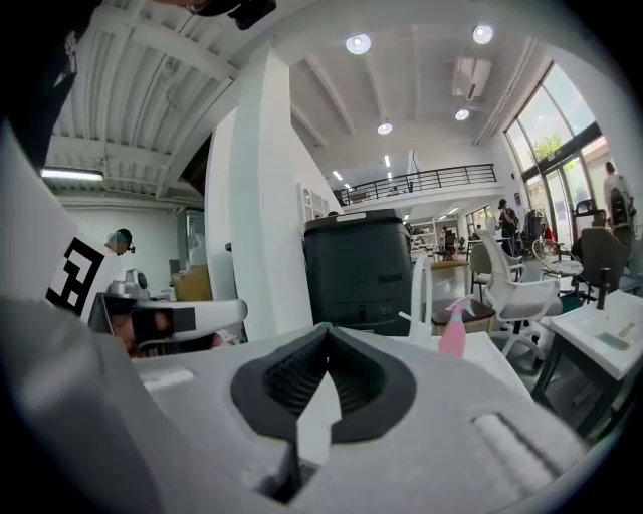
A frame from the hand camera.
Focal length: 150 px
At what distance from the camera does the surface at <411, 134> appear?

Around 167.3 inches

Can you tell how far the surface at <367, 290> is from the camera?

Around 27.3 inches

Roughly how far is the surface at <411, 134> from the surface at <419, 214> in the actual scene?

Around 121.2 inches

